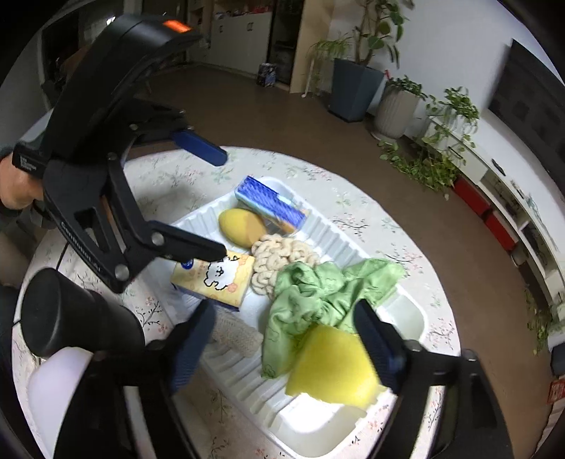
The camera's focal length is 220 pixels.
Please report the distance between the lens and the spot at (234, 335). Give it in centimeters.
17.4 cm

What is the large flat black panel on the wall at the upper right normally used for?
Watching shows or videos

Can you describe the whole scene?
A black gripper is held over a round, floral-patterned table where a white tray holds a mix of small items, including a crumpled green cloth, a knotted beige ball and some yellow and blue objects. Behind the table is a room with a brown floor, potted greenery and a white shelf unit along the wall.

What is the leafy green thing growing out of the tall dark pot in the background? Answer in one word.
Plant

